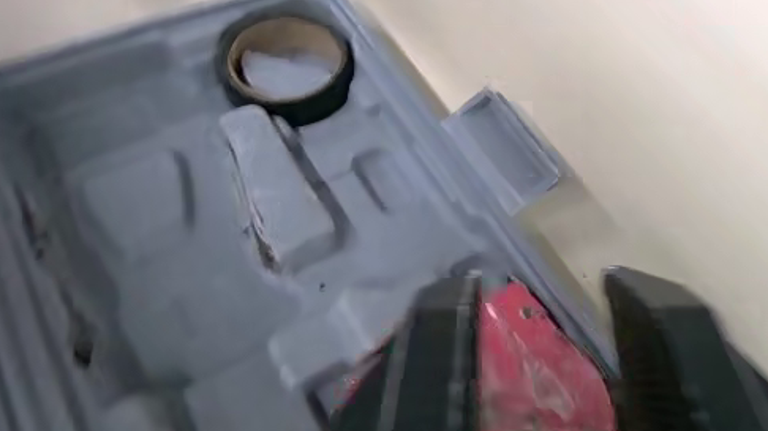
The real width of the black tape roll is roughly 0.044 m.
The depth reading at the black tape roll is 0.207 m.
